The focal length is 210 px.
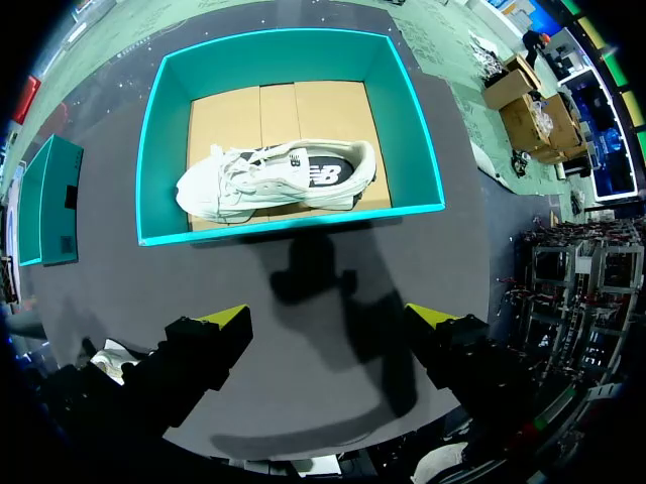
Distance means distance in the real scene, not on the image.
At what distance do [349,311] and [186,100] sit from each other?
497 millimetres

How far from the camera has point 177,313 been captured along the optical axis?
0.300 meters

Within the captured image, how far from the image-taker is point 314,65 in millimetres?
299

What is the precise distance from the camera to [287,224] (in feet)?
0.660

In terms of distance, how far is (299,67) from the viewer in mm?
298

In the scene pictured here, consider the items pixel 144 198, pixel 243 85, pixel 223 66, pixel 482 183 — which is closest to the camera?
pixel 144 198

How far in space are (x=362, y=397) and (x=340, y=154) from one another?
1.548 ft

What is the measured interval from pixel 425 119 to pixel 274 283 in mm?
459

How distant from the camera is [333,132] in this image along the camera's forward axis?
350 millimetres

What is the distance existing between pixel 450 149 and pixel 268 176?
1.329ft

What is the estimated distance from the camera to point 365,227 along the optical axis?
1.186ft

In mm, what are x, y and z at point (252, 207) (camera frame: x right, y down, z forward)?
(-94, -31, 258)

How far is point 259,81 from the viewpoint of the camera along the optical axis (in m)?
0.313

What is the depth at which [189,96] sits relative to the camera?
0.941 feet

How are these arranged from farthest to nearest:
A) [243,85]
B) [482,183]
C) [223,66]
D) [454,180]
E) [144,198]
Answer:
[482,183] → [454,180] → [243,85] → [223,66] → [144,198]

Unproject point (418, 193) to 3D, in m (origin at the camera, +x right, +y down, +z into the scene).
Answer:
(0.126, -0.054, 0.276)

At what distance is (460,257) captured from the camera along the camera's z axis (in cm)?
39.8

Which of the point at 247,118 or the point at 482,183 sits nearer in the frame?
the point at 247,118

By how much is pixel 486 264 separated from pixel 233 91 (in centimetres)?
67.5

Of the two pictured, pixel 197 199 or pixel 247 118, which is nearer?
pixel 197 199

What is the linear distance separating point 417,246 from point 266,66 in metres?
0.431

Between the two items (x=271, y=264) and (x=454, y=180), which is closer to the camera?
(x=271, y=264)

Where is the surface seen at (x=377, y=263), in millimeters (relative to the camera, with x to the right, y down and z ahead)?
(86, 55, 363)
